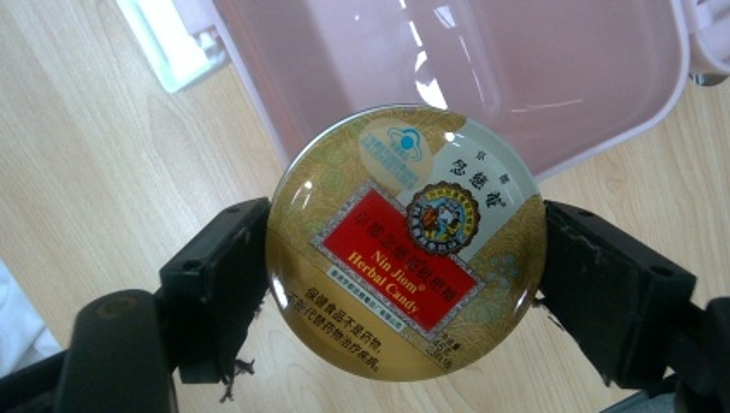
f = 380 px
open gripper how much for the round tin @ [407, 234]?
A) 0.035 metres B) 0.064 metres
B
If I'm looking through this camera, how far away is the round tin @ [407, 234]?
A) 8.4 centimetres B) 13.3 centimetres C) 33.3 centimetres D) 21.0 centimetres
A
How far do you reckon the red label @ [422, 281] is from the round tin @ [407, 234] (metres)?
0.012 metres
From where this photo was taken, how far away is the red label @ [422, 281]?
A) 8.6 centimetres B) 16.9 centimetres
A
